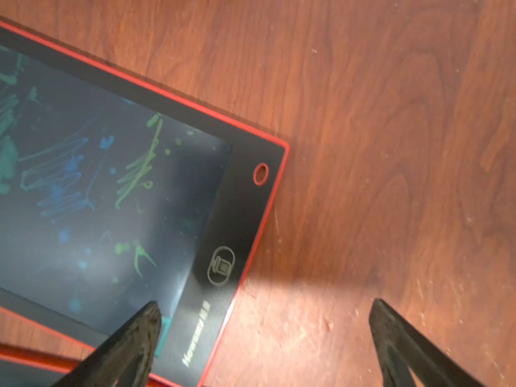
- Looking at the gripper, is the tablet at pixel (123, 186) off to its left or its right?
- left
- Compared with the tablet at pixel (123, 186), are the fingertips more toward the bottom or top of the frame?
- bottom
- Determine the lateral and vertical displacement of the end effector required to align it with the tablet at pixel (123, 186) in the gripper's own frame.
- left: 0.083 meters; up: 0.036 meters
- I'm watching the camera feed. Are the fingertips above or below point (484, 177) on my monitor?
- below
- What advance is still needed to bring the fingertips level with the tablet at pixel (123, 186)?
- 0.046 meters
